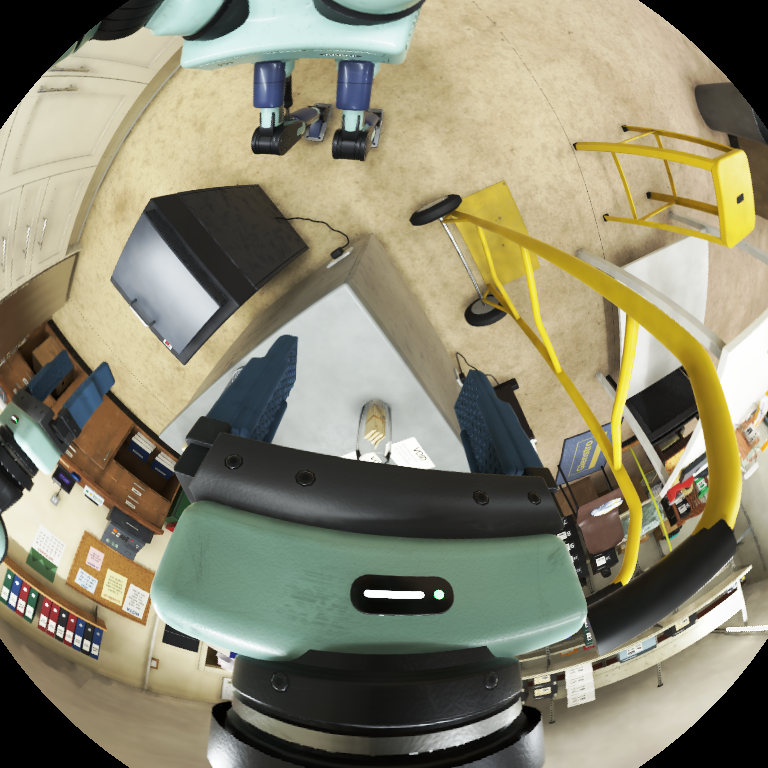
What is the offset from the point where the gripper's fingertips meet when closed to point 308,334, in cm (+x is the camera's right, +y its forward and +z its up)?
(-11.9, 27.3, 7.3)

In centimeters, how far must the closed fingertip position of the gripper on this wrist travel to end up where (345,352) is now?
30.3

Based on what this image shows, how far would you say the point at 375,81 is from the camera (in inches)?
22.14

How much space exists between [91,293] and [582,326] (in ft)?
9.759

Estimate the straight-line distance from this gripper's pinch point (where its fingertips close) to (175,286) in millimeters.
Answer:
582

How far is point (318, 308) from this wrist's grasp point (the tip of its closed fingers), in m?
0.284

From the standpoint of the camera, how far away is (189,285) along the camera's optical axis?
0.460 metres

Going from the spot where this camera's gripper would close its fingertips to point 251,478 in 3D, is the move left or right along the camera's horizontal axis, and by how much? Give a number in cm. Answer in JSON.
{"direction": "left", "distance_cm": 2.8}

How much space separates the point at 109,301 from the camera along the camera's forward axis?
1075mm

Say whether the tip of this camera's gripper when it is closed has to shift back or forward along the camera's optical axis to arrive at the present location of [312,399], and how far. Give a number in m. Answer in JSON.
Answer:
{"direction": "forward", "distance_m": 0.362}

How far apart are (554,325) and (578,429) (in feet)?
3.223

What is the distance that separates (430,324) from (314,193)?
2.344ft

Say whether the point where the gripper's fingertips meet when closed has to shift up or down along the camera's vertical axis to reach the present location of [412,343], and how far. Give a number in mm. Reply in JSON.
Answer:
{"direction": "up", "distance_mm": 93}

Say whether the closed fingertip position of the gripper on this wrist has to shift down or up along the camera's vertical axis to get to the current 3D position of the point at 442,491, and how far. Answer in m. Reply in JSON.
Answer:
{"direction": "down", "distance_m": 0.032}

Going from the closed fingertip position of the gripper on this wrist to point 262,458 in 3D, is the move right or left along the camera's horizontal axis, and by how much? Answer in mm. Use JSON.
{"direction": "left", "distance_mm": 27}

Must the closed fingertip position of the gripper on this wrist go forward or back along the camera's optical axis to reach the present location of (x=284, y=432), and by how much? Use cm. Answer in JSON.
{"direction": "forward", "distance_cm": 42.8}

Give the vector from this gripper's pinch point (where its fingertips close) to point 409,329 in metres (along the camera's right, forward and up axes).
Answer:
(0.068, 0.555, 0.136)

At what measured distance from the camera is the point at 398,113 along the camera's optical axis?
0.653m

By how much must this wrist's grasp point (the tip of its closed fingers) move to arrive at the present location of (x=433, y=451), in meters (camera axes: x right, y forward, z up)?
(0.113, 0.454, -0.158)

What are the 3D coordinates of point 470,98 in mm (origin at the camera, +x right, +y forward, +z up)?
(314, 586, 1036)
